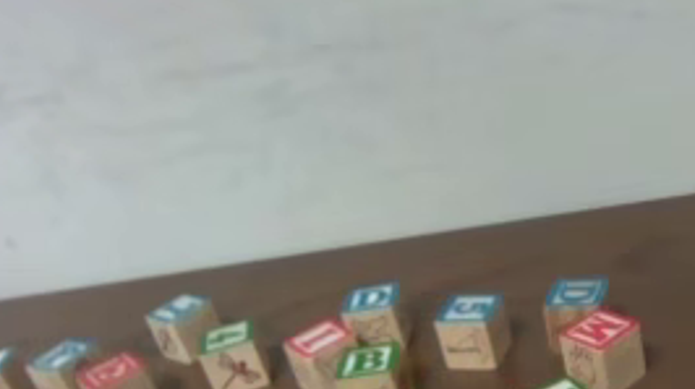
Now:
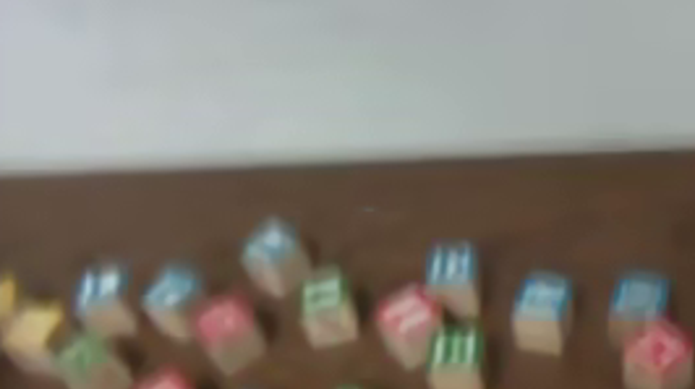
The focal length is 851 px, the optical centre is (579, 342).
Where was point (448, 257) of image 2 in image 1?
[368, 291]
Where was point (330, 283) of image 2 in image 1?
[237, 326]
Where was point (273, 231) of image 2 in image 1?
[183, 298]
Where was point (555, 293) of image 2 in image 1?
[482, 301]
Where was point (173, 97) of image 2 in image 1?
[98, 200]
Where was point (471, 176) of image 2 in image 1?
[404, 249]
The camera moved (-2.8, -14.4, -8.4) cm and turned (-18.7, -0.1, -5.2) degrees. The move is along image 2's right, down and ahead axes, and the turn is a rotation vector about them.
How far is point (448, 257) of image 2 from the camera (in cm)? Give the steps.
In image 1: (368, 291)
Lens distortion: small
With the camera's turn undone = (368, 291) rotated by (18.7, 0.1, 5.2) degrees = (372, -25)
Parallax in y = -25 - 257 = -282 px
Pixels from centre = -25 - 342 = -367 px
Depth = (focal length * move down - pixels from centre * move ahead) / parallax = (851 * (-14.4) - (-367) * (-8.4)) / (-282) = (-12254.4 - 3082.8) / (-282) = -15337.2 / (-282) = 54.4 cm
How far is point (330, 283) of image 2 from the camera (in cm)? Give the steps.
In image 1: (237, 326)
Lens distortion: small
With the camera's turn undone = (237, 326) rotated by (18.7, 0.1, 5.2) degrees = (232, 2)
Parallax in y = 2 - 283 = -281 px
Pixels from centre = 2 - 342 = -340 px
Depth = (focal length * move down - pixels from centre * move ahead) / parallax = (851 * (-14.4) - (-340) * (-8.4)) / (-281) = (-12254.4 - 2856) / (-281) = -15110.4 / (-281) = 53.8 cm
